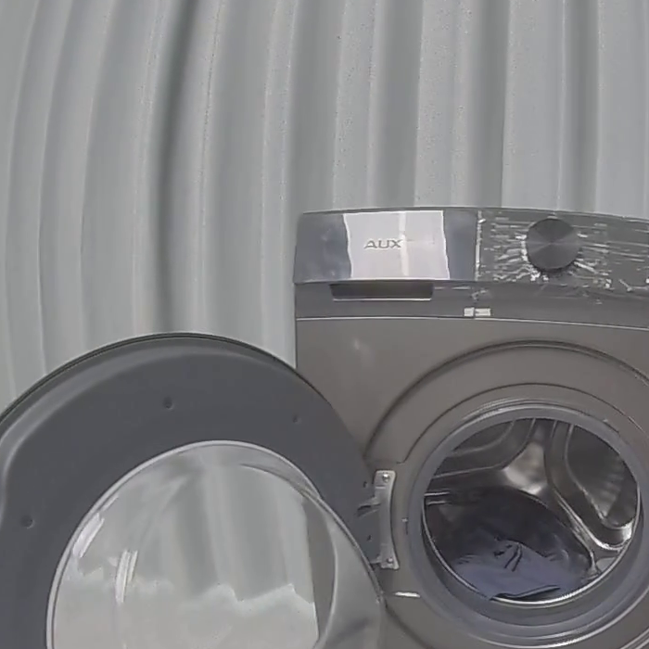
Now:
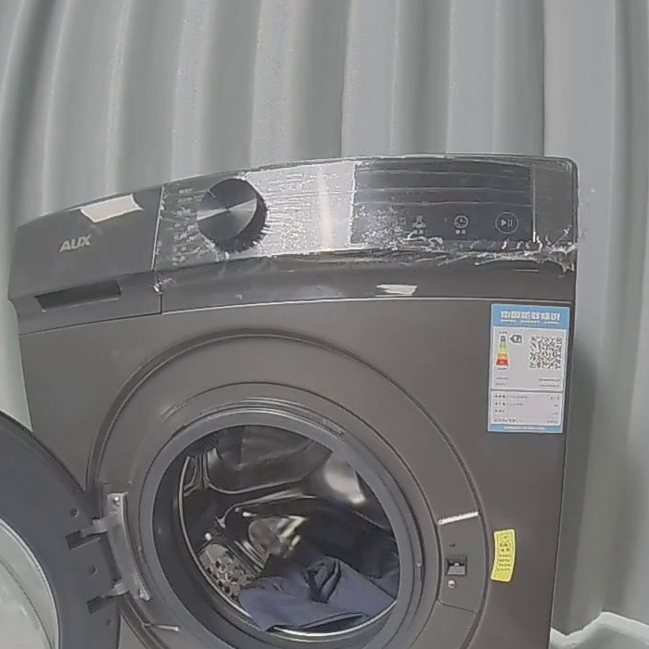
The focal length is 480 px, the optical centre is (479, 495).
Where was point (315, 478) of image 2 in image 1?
[499, 471]
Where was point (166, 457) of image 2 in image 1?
[451, 441]
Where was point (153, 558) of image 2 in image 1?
[415, 530]
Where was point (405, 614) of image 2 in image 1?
[635, 578]
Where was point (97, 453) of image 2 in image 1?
[375, 434]
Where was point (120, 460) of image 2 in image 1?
[396, 441]
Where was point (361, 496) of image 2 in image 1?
[537, 487]
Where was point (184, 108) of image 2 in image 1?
[353, 122]
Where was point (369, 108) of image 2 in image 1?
[531, 143]
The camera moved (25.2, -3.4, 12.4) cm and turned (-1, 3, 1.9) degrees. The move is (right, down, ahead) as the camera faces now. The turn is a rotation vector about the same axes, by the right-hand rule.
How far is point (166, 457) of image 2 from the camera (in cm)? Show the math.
Match in image 1: (451, 441)
Lens distortion: too large to triangulate
Estimated depth ≈ 43.1 cm
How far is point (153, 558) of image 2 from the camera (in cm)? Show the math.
Match in image 1: (415, 530)
Lens distortion: too large to triangulate
Estimated depth ≈ 47.3 cm
